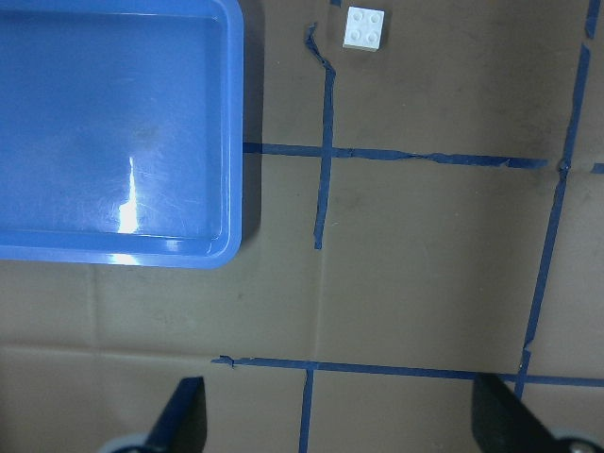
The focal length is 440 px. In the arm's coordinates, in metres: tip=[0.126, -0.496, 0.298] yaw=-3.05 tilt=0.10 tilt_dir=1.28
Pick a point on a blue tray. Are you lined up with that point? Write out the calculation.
Blue tray: at (123, 104)
Spot straight below the gripper: (326, 230)
Offset right in the picture ≈ -0.198 m
Offset up in the picture ≈ 0.131 m
Picture right, in the arm's axes = (cos(yaw), sin(yaw)) = (cos(-3.05), sin(-3.05)) = (-0.996, -0.091)
Picture up, in the arm's axes = (-sin(yaw), cos(yaw)) = (0.091, -0.996)
Move = offset right × picture right + offset up × picture up = -0.198 × (-0.996, -0.091) + 0.131 × (0.091, -0.996) = (0.209, -0.112) m
Goal = tip + move = (0.126, -0.496) + (0.209, -0.112) = (0.335, -0.608) m
Length of the move = √(0.209² + (-0.112)²) = 0.237 m
Lined up (within 0.02 m)? 0.237 ≥ 0.02, so no
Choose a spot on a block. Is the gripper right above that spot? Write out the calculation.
Block: at (363, 23)
Spot straight below the gripper: (326, 230)
Offset right in the picture ≈ 0.035 m
Offset up in the picture ≈ 0.193 m
Picture right, in the arm's axes = (cos(yaw), sin(yaw)) = (cos(-3.05), sin(-3.05)) = (-0.996, -0.091)
Picture up, in the arm's axes = (-sin(yaw), cos(yaw)) = (0.091, -0.996)
Move = offset right × picture right + offset up × picture up = 0.035 × (-0.996, -0.091) + 0.193 × (0.091, -0.996) = (-0.017, -0.195) m
Goal = tip + move = (0.126, -0.496) + (-0.017, -0.195) = (0.109, -0.691) m
Length of the move = √((-0.017)² + (-0.195)²) = 0.196 m
Lined up (within 0.02 m)? 0.196 ≥ 0.02, so no
